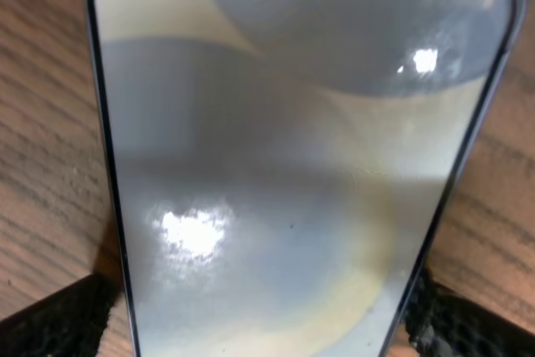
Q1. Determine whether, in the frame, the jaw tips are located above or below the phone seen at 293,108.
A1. Below.

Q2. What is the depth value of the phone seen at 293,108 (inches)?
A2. 2.8 in.

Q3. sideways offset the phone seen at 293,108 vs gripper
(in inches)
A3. Right 0.3 in.

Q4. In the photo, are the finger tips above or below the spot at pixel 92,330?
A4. Above.

